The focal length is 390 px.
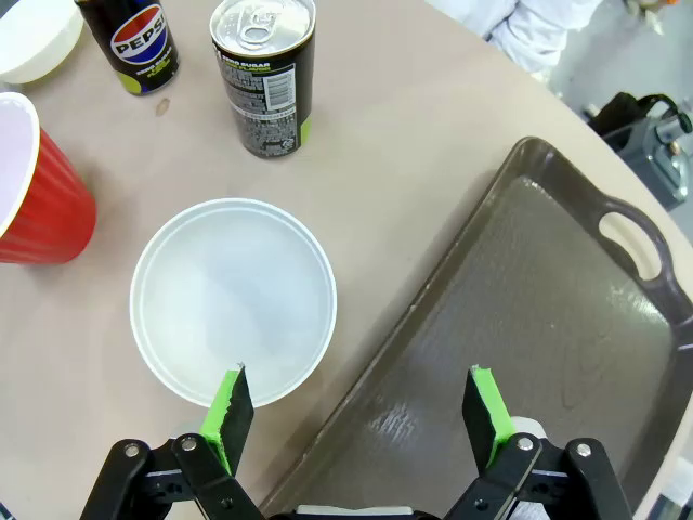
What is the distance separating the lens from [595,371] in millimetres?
259

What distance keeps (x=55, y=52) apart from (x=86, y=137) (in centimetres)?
9.3

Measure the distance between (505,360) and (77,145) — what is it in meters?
0.364

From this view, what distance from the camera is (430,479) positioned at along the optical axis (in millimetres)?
235

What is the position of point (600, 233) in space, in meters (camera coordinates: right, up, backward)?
(0.206, 0.028, -0.273)

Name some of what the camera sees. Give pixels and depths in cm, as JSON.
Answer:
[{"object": "grey-blue bowl", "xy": [234, 298], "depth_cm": 24.5}]

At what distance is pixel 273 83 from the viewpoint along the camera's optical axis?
180 millimetres

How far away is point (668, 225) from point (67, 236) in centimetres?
51.4

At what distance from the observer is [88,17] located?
0.550ft

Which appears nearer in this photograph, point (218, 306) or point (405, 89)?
point (218, 306)

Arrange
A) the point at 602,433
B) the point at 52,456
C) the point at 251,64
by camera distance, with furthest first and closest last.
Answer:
the point at 602,433, the point at 52,456, the point at 251,64

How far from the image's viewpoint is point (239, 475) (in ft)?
0.741

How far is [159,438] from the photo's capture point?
22.4cm

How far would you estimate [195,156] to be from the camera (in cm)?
25.8

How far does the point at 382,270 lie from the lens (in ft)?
0.849

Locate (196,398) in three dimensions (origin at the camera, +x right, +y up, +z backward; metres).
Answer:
(-0.079, -0.068, -0.188)

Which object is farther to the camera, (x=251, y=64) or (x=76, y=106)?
(x=76, y=106)

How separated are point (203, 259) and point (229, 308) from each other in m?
0.036
